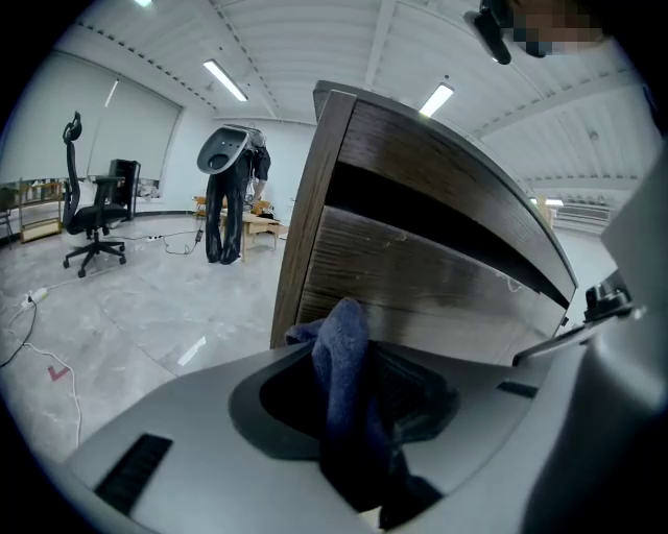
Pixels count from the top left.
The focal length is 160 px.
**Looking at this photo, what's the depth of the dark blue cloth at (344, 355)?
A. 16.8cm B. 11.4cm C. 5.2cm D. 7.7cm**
D

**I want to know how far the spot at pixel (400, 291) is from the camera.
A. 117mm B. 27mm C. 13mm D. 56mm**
A

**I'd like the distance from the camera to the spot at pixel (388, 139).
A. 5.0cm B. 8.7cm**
B

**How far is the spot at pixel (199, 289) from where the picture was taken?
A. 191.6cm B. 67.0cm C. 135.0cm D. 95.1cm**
D

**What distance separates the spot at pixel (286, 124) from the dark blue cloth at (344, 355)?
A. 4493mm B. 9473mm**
A

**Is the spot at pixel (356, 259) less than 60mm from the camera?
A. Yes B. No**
B

